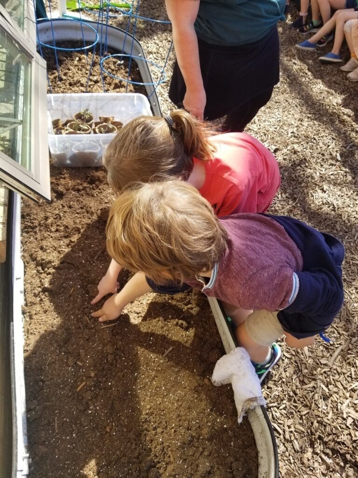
Prompt: Which of the child with blonde hair seen at [227, 263] and the white plastic bin is at the front, depth-wise?
Response: the child with blonde hair

Prompt: Which of the seedling pot seen at [84, 154] and the child with ponytail seen at [192, 164] is at the front, depth-wise?
Response: the child with ponytail

Prompt: Which of the spot at [126, 384] and the spot at [161, 164] is at the front, depth-wise?
Response: the spot at [161, 164]

Prompt: Which of the spot at [65, 357] and the spot at [236, 263] is at the front, depth-wise?
Response: the spot at [236, 263]

Prompt: Q: distance between the white plastic bin seen at [90, 141] and the child with blonde hair seen at [227, 263]? Round it.
Response: roughly 0.8 m

